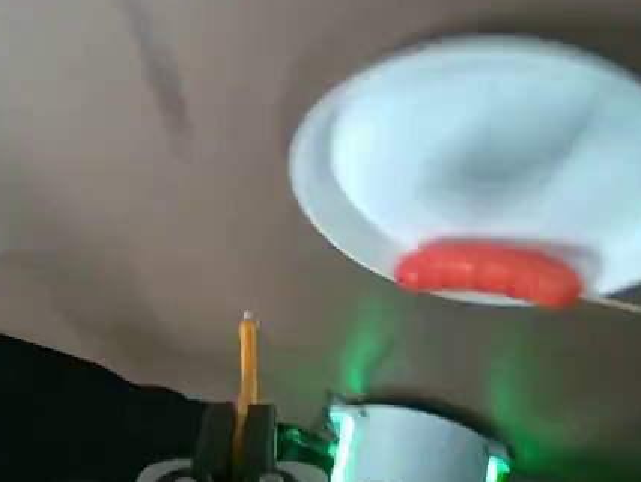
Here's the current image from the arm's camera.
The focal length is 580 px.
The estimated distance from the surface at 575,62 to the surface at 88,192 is 32.2 cm.
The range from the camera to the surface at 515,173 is 28.0 cm.
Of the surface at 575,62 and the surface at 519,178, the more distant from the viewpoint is the surface at 519,178.
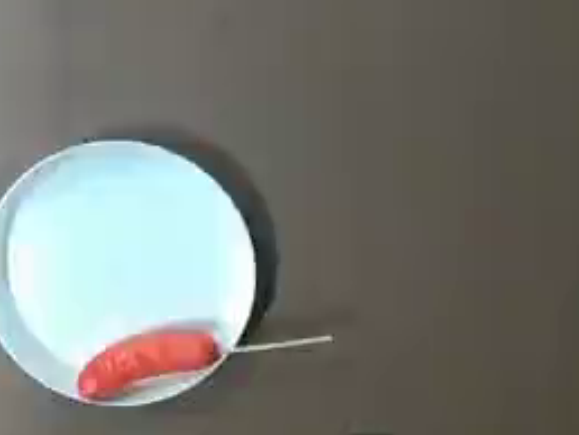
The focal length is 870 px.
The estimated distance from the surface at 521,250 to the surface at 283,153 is 17.4 cm.
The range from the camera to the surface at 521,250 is 62.1 cm.
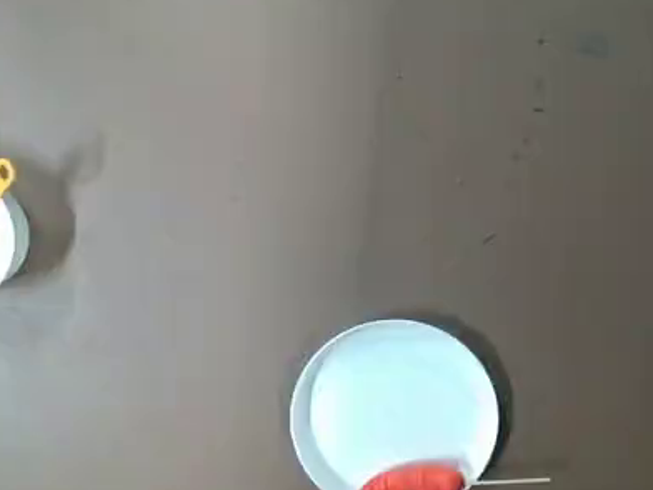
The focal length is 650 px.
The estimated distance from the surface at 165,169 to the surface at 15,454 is 30.2 cm.
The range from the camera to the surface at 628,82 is 53.3 cm.
